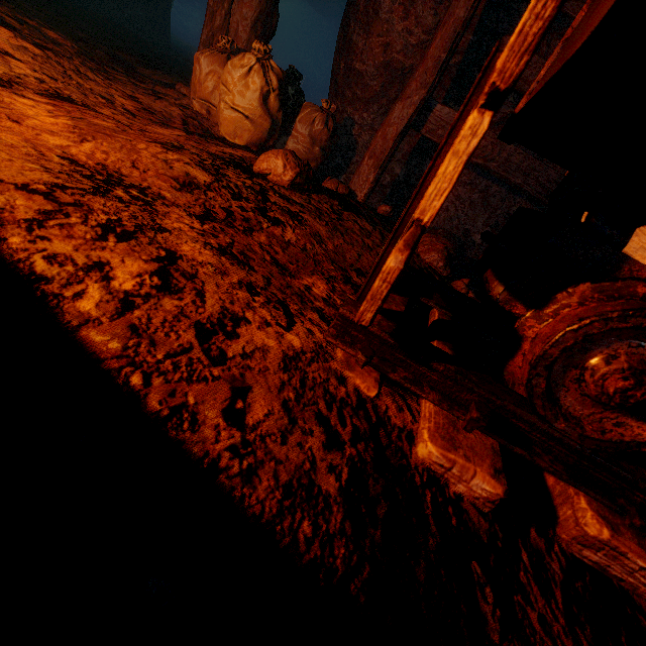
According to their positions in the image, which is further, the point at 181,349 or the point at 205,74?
the point at 205,74

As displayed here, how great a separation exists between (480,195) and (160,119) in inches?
114

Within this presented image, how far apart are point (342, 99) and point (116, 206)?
3398 millimetres

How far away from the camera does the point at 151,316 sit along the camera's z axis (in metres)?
0.59

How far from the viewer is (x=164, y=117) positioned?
242 cm

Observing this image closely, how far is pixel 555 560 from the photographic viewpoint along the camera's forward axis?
71 centimetres

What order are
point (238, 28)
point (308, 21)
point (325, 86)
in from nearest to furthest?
point (238, 28), point (308, 21), point (325, 86)

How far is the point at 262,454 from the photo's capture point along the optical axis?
0.49 m

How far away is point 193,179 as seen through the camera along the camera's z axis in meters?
1.48

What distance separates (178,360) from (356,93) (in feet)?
12.6

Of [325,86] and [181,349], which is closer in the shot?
[181,349]

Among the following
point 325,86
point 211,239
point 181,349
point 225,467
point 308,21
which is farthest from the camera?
point 325,86

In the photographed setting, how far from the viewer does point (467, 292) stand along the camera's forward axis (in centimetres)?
218

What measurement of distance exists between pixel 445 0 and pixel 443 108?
0.99 meters

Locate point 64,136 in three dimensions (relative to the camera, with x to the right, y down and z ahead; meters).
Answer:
(-1.08, -0.78, 1.35)

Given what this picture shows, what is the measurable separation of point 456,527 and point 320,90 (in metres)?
29.1

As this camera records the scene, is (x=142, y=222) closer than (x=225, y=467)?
No

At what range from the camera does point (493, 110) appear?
55 cm

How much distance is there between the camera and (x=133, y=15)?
625 cm

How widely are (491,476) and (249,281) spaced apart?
783mm

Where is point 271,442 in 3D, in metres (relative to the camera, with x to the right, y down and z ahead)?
(-0.09, 0.20, 0.54)

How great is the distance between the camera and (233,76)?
249cm

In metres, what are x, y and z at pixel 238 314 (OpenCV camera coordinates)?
(-0.19, -0.02, 0.75)
